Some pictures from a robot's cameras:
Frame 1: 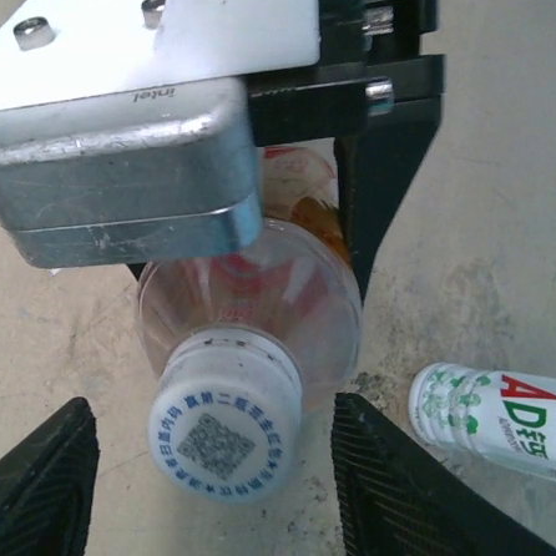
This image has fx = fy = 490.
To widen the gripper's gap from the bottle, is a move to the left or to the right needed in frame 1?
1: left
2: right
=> 1
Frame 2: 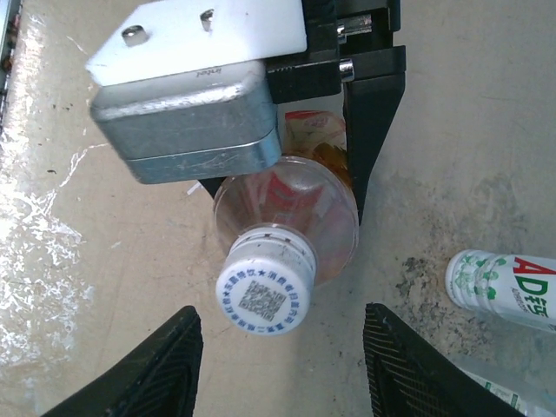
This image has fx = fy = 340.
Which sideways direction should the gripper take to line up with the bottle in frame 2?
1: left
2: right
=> 2
